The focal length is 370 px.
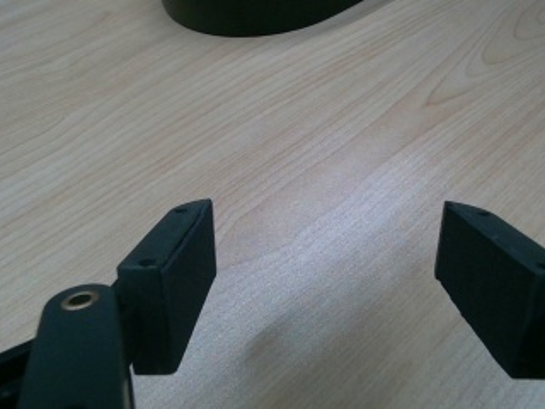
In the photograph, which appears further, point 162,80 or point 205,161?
point 162,80

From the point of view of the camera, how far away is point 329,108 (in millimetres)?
182

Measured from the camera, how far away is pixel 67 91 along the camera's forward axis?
8.60 inches

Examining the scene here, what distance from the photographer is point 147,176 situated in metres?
0.17

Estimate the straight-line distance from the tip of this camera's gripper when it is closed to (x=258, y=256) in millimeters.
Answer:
36

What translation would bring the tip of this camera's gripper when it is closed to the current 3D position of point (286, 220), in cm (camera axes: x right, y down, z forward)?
(-1.0, -0.1, 3.4)

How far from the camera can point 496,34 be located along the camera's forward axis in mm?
199

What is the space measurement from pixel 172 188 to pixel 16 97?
0.13 m

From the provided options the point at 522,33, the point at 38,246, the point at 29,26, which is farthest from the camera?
the point at 29,26

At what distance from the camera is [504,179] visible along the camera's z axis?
5.66 inches

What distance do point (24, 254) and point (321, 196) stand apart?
123mm

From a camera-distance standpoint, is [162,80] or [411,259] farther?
[162,80]

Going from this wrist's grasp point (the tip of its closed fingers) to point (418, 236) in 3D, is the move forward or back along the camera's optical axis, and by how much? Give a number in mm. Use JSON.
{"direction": "forward", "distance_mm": 22}

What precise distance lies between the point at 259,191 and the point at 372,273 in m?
0.06

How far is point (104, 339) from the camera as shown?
2.24 inches

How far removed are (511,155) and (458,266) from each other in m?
0.09

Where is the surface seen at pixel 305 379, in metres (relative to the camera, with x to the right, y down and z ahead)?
(0.010, 0.053, 0.112)

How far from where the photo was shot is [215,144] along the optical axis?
0.582 ft

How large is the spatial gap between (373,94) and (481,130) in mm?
53

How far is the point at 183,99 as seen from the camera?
20.1 centimetres

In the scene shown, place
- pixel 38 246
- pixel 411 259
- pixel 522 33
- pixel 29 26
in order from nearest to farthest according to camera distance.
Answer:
pixel 411 259, pixel 38 246, pixel 522 33, pixel 29 26

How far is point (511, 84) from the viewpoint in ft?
0.57

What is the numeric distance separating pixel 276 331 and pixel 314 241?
3.6 cm

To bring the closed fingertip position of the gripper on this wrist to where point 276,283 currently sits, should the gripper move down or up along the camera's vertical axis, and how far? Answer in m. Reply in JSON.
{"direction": "down", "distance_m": 0.021}

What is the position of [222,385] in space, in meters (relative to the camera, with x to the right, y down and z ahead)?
(-0.015, 0.056, 0.115)

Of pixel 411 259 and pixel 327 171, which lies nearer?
pixel 411 259

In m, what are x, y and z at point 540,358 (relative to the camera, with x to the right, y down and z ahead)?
(0.050, 0.029, 0.066)
